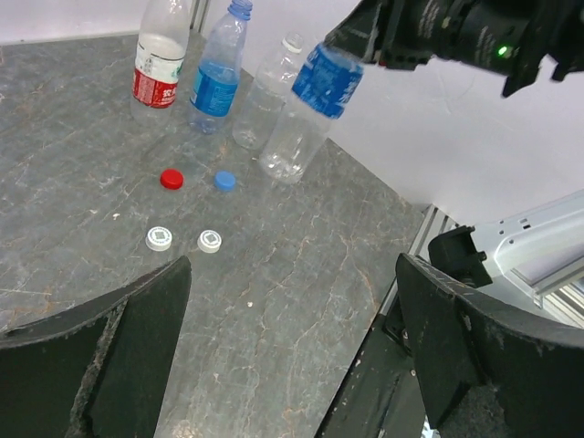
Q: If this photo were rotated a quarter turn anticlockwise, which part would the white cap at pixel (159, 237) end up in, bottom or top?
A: bottom
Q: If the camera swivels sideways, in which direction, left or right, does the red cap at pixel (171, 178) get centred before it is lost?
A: left
